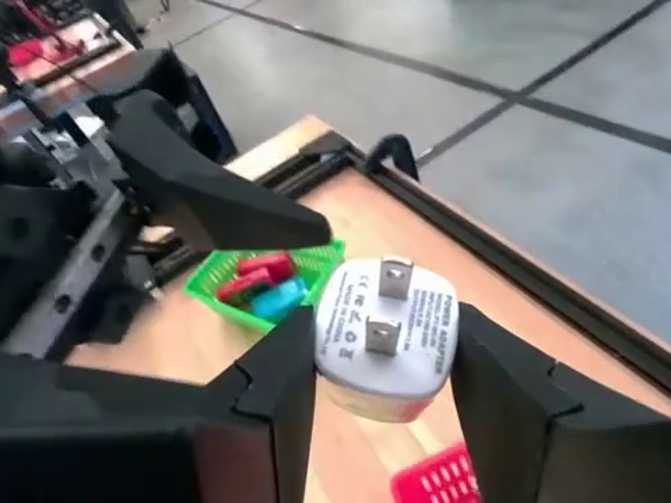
Along the viewing direction, how far away is pixel 357,264 in centimeters? 10.7
Depth reading at the green-white plug seen at 383,337 in centimeters? 9.5
Pixel 260,125 vs pixel 631,268: is the first one farther from the camera? (yes/no) Yes.
pixel 645,242 further than 69 centimeters from cam
(yes/no) Yes.
Please tell me the depth of pixel 537,299 as seen from the camera. Measure in centimeters. 40.5
Please tell me the depth of pixel 239,56 as seen from the camera. Measure in centimeters. 378.0
camera to pixel 594,305 distance pls
Measure in centimeters. 36.7
